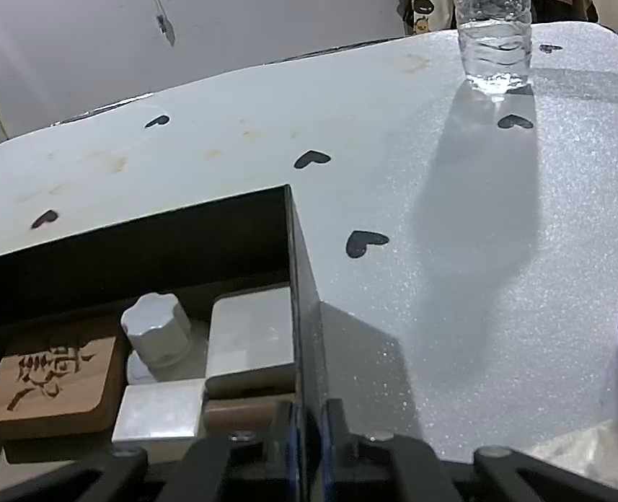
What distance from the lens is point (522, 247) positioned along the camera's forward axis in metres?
0.266

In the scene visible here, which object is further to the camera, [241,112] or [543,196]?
[241,112]

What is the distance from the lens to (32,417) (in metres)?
0.212

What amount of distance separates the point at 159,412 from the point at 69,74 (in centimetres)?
129.4

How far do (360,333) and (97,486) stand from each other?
0.180 meters

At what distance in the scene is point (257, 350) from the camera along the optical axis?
207 mm

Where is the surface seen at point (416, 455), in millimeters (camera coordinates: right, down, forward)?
(18, 34, 84)

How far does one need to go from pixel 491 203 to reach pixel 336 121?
0.561ft

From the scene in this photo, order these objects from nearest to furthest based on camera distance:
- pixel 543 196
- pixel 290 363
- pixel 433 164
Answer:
pixel 290 363, pixel 543 196, pixel 433 164

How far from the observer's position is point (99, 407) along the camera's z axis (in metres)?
0.213

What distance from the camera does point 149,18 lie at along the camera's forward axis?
1.182 m

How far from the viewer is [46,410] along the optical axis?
214mm

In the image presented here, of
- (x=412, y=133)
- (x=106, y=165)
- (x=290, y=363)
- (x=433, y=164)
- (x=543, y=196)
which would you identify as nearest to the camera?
(x=290, y=363)

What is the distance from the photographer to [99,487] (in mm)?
70

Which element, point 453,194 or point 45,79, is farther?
point 45,79

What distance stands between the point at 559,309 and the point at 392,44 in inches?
16.62

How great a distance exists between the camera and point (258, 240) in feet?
0.793

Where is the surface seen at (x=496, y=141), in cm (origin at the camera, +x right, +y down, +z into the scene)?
(13.1, -7.7, 35.6)

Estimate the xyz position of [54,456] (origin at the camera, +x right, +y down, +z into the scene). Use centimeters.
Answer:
(-11.7, 9.3, 21.4)

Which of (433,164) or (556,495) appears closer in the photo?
(556,495)

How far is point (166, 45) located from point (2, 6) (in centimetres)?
46.7

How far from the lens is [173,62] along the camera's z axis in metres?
1.244

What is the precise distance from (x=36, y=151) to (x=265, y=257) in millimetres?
445
